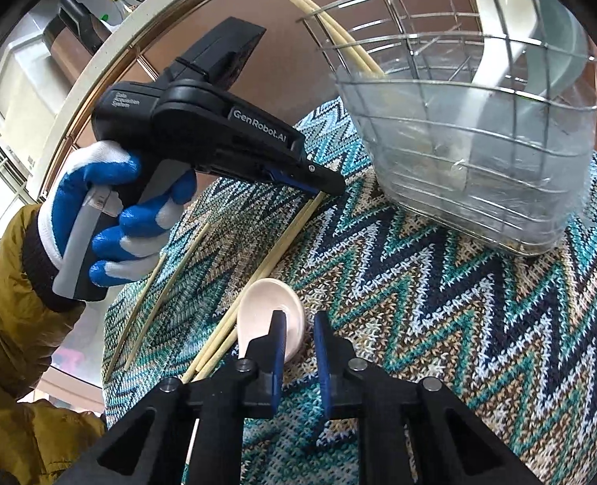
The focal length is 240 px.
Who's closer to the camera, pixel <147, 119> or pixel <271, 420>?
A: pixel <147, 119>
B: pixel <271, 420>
A

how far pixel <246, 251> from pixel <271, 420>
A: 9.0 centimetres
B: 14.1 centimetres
B

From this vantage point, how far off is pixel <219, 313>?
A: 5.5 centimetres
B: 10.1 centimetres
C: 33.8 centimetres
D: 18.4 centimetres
D

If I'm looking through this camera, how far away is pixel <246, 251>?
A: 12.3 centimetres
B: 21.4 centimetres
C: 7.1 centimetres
B

